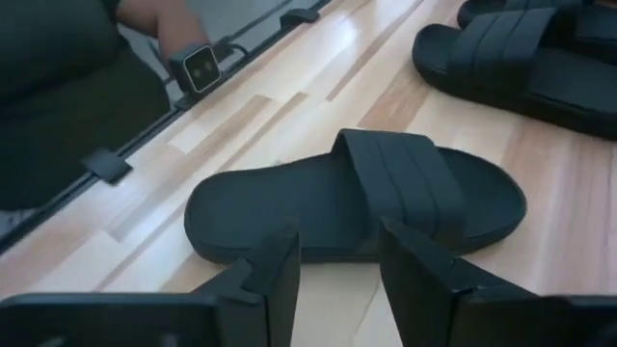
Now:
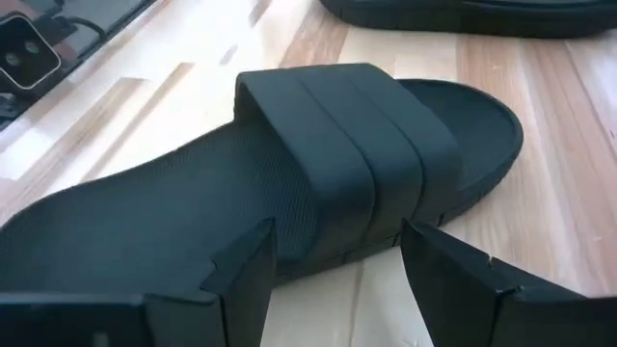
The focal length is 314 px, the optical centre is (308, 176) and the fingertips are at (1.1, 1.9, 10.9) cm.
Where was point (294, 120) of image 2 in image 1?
[367, 169]
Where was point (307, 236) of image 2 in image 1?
[358, 236]
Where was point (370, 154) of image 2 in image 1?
[405, 198]
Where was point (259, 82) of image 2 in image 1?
[353, 136]
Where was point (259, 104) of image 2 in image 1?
[349, 150]
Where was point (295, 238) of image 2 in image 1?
[352, 236]
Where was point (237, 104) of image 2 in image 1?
[335, 145]
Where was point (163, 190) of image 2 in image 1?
[279, 188]
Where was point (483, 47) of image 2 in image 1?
[536, 133]
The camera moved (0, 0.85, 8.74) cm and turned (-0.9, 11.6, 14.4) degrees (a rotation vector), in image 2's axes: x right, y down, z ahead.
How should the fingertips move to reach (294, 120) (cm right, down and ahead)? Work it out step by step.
Match in image 1: (367, 169)
Lens distortion: small
Without the rotation = (367, 169) rotated by (0.9, -11.6, -14.4) degrees = (299, 158)
Parallax in y = 158 − 120 = 38 px
Pixels from centre = 158 − 176 = -18 px
Depth = (focal length × move down − pixels from centre × move ahead) ÷ parallax = (314 × 0.85 − (-18) × 8.74) ÷ 38 = (266.9 − (-157.32)) ÷ 38 = 424.22 ÷ 38 = 11.2 cm
Right of the camera = (x − centre x) × depth ÷ focal length = (294 − 308) × 11.2 ÷ 314 = -0.5 cm
Down from the camera = (y − centre y) × depth ÷ focal length = (120 − 176) × 11.2 ÷ 314 = -2.0 cm
Offset = (right, down, depth) − fingertips = (-0.5, -2.0, 11.2) − (1.1, 1.9, 10.9) = (-1.6, -3.9, 0.3) cm
Between the fingers? no
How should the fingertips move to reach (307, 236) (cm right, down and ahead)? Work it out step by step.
Match in image 1: (358, 236)
Lens distortion: small, but the shift is too small to rely on once the turn is undone
Depth by eye ≈ 11.8 cm
Right of the camera = (x − centre x) × depth ÷ focal length = (307 − 308) × 11.8 ÷ 314 = 0.0 cm
Down from the camera = (y − centre y) × depth ÷ focal length = (236 − 176) × 11.8 ÷ 314 = 2.3 cm
Offset = (right, down, depth) − fingertips = (0.0, 2.3, 11.8) − (1.1, 1.9, 10.9) = (-1.1, 0.4, 0.9) cm
Between the fingers? maybe
